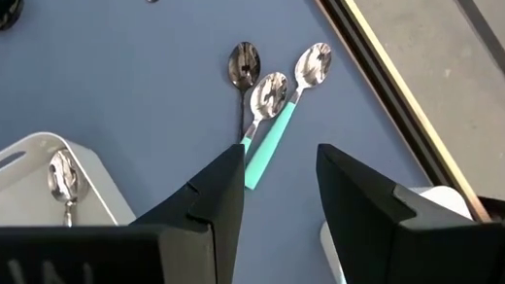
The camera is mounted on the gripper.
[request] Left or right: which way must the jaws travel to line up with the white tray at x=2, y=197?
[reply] Left.
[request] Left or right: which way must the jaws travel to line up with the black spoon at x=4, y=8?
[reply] Left.
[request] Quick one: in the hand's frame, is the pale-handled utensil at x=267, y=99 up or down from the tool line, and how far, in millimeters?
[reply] Down: 65 mm.
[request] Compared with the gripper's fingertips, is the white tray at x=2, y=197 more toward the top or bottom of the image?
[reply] Bottom.
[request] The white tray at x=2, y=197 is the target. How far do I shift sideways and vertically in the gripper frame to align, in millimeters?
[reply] Left: 278 mm and down: 146 mm.
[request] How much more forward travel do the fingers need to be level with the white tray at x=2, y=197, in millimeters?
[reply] Approximately 177 mm.
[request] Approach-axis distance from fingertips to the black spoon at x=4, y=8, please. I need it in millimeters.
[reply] Approximately 267 mm.
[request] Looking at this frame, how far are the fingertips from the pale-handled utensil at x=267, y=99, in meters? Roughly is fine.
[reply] Approximately 0.26 m.
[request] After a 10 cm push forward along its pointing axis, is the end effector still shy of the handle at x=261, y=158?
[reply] Yes.
